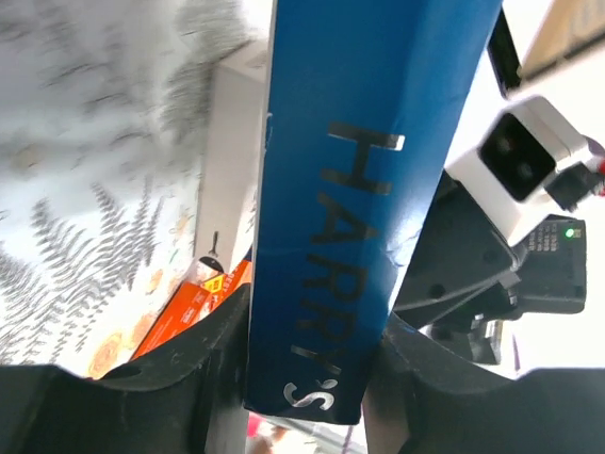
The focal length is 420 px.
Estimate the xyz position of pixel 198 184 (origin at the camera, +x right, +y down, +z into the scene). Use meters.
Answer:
(-0.071, -0.029, 0.288)

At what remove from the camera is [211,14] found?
210mm

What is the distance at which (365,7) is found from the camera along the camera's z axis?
6.3cm

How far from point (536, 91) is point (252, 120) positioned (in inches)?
12.44

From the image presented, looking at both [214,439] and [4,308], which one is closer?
[214,439]

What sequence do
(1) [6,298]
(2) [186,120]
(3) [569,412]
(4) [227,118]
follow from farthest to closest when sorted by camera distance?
(4) [227,118] → (2) [186,120] → (1) [6,298] → (3) [569,412]

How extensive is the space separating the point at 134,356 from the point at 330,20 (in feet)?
0.949

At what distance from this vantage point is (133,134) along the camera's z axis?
187mm

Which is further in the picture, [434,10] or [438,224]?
[438,224]

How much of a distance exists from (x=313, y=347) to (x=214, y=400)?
0.027m

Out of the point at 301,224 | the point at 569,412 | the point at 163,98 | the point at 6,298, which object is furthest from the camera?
the point at 163,98

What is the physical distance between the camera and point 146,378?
2.52 inches

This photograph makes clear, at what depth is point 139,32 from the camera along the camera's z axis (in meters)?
0.162

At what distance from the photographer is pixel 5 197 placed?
0.429ft

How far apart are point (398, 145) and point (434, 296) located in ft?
0.515

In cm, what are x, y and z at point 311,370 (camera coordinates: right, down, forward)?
(0.2, 3.5, 10.1)

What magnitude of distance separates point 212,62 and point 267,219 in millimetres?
181

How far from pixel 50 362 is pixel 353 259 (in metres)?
0.177

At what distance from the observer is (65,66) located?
0.134 m

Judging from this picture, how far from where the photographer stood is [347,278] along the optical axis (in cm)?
8.7

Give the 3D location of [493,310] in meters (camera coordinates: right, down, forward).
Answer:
(0.143, 0.063, 0.307)

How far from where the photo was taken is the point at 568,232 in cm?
26.9

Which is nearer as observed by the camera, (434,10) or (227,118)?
(434,10)
